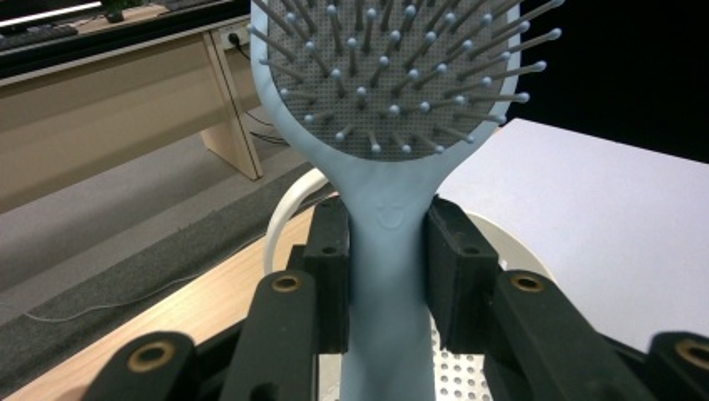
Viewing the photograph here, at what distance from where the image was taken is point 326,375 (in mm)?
239

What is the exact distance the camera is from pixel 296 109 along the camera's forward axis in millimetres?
87

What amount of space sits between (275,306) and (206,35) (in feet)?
4.988

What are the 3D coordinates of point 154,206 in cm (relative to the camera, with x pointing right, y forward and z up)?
(-93.6, 168.9, -2.5)

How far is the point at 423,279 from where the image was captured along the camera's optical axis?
95 mm

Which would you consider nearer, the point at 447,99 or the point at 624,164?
the point at 447,99

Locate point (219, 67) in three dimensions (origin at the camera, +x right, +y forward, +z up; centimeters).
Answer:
(-53.1, 142.2, 52.5)

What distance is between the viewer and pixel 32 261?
1472mm

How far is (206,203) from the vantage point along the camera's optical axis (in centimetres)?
166.8

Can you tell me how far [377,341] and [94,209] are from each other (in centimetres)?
206.1

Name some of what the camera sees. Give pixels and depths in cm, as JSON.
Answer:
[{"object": "blue hairbrush handle", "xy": [385, 251], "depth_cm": 9.2}]

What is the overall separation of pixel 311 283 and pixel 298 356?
19 millimetres

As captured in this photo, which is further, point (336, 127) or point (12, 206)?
point (12, 206)

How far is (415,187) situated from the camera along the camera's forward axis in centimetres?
9.1

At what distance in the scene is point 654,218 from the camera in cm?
34.4

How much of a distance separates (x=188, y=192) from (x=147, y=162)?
0.497m

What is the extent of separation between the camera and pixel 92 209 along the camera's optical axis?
5.672 feet

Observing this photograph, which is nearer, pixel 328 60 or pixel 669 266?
pixel 328 60
